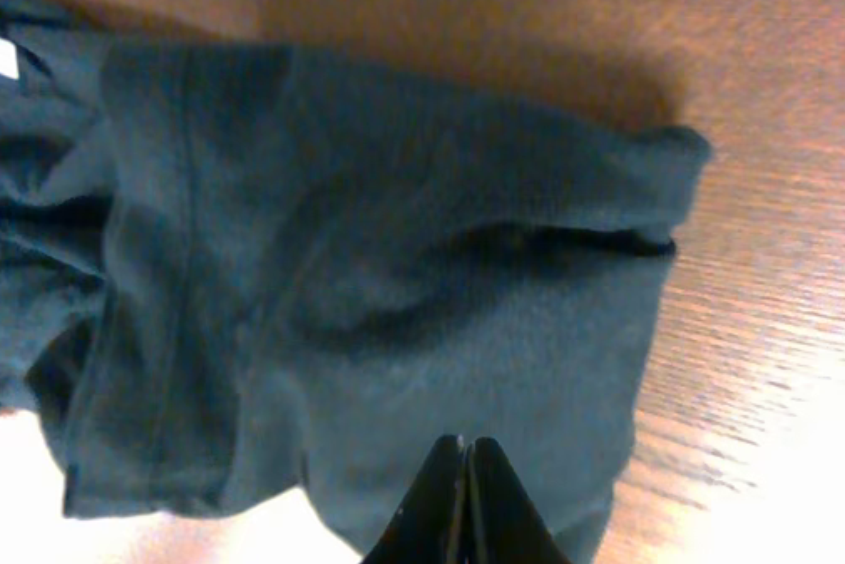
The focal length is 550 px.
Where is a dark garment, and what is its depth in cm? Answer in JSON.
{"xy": [330, 250], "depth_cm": 17.1}
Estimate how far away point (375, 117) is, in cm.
16.7
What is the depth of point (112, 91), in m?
0.17
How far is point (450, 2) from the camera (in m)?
0.16
